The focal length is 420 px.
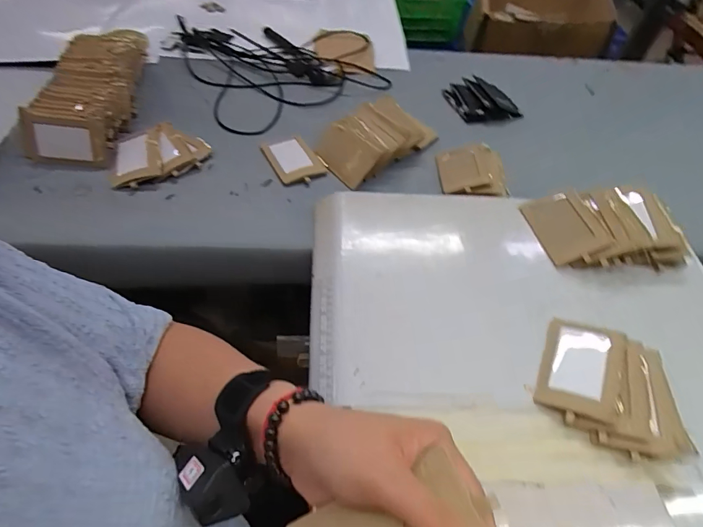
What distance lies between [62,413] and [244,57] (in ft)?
2.555

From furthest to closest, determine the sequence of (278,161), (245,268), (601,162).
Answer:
(601,162) > (278,161) > (245,268)

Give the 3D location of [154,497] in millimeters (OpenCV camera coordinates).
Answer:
(-119, 141, 255)

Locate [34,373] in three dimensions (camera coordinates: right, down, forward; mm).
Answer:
(-178, 62, 238)

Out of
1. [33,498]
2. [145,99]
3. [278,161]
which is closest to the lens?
[33,498]

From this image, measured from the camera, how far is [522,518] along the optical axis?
0.377m

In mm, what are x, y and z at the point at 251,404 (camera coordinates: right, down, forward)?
(-66, 93, 281)

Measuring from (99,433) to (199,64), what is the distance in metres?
0.771

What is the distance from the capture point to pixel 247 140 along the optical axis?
71.4 cm

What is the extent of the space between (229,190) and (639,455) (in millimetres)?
596

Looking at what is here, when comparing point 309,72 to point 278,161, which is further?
point 309,72

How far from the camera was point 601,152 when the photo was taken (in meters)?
1.345

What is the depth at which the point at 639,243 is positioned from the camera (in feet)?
1.709

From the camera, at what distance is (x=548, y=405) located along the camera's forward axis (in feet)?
1.419

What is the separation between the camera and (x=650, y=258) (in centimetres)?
55.1

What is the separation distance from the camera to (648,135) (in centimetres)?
126.1

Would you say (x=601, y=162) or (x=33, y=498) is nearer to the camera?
(x=33, y=498)

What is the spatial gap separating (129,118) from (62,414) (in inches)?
23.12

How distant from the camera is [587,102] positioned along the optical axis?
3.963 ft

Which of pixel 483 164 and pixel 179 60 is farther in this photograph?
pixel 179 60

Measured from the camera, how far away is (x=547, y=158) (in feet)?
4.674

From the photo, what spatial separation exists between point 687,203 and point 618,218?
3.646 feet

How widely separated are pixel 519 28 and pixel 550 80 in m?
0.305
